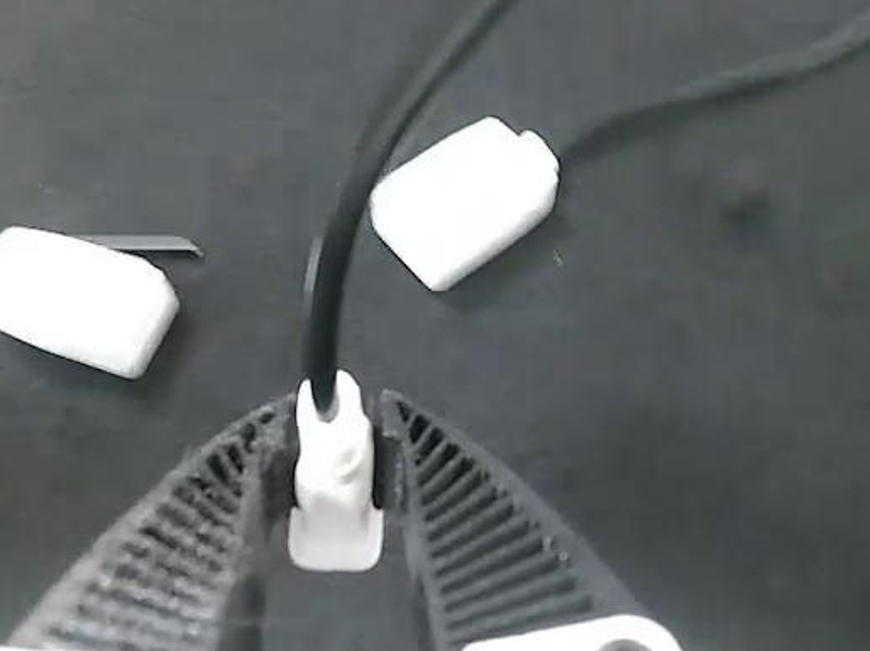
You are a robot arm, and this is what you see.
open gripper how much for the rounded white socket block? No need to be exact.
Approx. 0.04 meters
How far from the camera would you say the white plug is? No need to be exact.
Approx. 0.12 meters
